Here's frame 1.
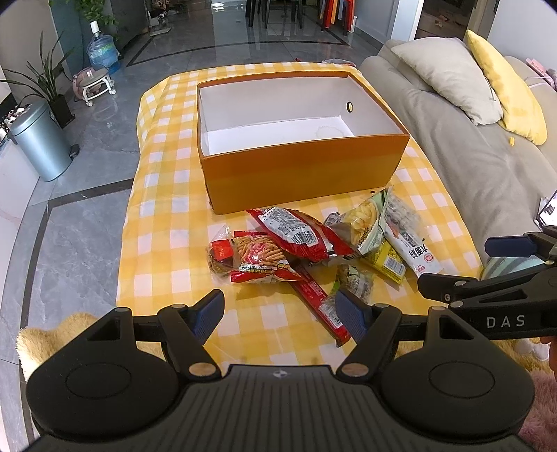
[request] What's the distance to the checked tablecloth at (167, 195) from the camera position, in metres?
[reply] Approx. 0.391 meters
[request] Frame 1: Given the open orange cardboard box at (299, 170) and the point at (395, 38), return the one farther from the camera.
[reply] The point at (395, 38)
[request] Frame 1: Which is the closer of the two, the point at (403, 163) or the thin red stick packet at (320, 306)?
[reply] The thin red stick packet at (320, 306)
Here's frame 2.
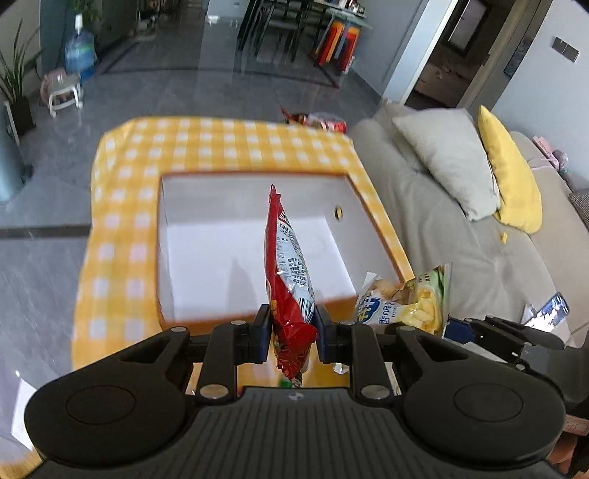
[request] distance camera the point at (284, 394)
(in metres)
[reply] Approx. 0.060 meters
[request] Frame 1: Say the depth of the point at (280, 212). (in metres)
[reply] Approx. 0.320 meters
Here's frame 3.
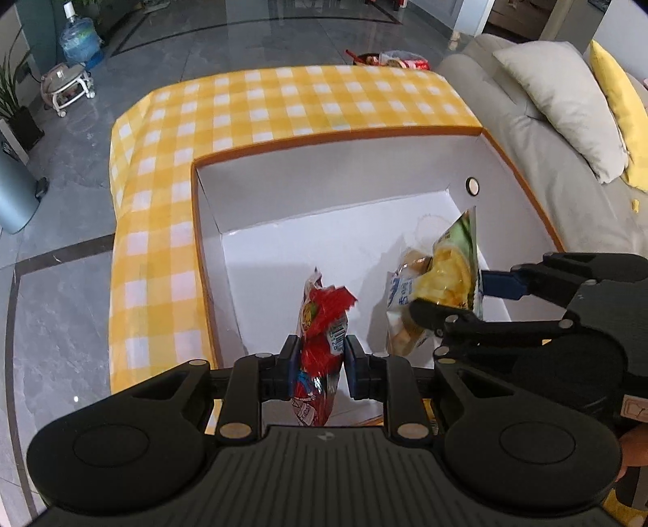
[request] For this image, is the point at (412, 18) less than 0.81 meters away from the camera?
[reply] Nope
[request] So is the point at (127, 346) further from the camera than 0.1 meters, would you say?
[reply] Yep
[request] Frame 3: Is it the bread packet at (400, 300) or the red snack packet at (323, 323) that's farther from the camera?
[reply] The bread packet
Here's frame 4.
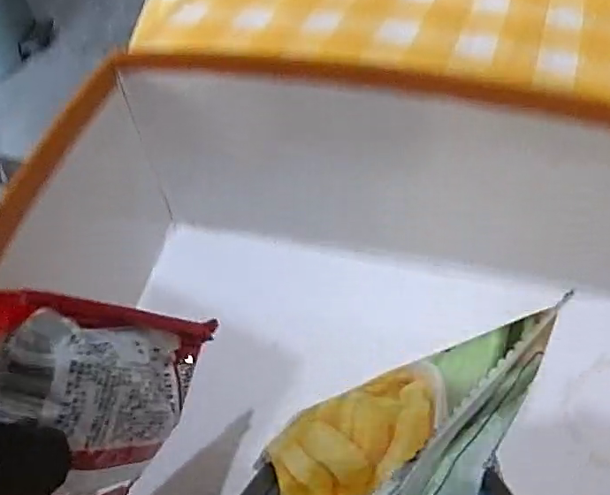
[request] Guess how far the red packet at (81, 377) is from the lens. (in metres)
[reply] Approx. 0.159 meters
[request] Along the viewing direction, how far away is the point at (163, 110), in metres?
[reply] Approx. 0.285 meters
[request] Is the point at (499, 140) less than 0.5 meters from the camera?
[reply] Yep
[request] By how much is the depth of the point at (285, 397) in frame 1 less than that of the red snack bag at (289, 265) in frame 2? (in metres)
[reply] 0.087 meters
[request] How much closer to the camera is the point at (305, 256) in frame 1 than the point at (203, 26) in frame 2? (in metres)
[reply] 2.504 meters
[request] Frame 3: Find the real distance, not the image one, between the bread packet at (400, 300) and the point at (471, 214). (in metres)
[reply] Approx. 0.079 meters
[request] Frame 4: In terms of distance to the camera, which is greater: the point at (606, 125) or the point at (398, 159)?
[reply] The point at (398, 159)
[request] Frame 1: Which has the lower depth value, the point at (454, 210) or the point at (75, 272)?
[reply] The point at (454, 210)
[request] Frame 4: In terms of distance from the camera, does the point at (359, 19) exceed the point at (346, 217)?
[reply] Yep
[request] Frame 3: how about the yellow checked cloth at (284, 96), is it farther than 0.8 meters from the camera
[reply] Nope
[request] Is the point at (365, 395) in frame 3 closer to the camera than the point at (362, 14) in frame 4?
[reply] Yep
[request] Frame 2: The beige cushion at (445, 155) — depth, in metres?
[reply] Approx. 0.699 meters
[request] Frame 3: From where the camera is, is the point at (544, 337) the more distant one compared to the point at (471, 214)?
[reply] Nope
